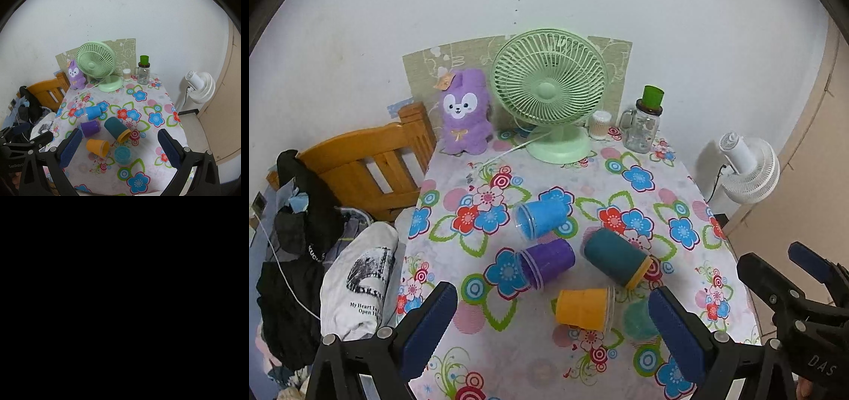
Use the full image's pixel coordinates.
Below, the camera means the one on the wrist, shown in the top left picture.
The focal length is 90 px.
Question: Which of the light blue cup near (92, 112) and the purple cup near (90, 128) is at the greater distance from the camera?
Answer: light blue cup

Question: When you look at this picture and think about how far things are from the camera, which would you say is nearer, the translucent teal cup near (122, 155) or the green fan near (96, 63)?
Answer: translucent teal cup

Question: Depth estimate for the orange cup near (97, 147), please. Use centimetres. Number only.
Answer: 28.9

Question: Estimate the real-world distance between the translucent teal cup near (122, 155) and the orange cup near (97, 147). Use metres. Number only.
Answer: 0.090

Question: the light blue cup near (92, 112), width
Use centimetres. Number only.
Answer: 7.4

